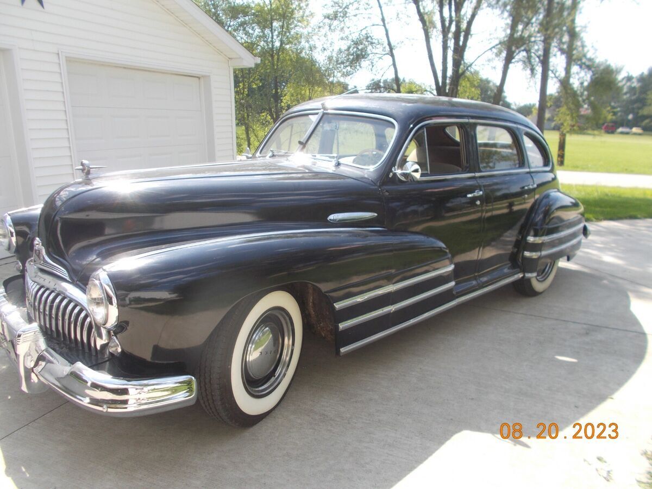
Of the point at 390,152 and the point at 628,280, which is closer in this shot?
the point at 390,152

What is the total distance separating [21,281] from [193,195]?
4.80 feet

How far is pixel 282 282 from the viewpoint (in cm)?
252

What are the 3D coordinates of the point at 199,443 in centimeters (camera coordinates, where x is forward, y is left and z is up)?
(256, 67, -106)

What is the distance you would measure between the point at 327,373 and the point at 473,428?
1.02 meters

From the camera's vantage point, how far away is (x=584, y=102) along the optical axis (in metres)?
11.8

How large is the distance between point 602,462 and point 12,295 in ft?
11.5

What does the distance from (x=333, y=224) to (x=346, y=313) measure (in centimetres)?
59

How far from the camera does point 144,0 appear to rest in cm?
745

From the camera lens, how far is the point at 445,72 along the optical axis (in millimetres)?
10844

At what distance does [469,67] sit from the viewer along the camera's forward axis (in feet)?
35.8

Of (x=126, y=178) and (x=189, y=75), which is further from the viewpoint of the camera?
(x=189, y=75)

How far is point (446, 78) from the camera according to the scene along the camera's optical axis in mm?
11062

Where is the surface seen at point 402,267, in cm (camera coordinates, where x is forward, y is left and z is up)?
(317, -50, -15)

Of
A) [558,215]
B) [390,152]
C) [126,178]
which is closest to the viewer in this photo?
[126,178]

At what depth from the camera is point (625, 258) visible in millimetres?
6391

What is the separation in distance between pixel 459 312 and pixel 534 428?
5.90ft

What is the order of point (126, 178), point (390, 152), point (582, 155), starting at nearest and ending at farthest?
point (126, 178), point (390, 152), point (582, 155)

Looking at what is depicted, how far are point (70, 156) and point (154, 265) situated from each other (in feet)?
17.4

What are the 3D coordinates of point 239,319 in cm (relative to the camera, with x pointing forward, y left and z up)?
(242, 43, -38)

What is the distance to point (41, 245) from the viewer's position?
9.16ft

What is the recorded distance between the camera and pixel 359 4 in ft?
37.6

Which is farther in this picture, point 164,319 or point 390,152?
point 390,152
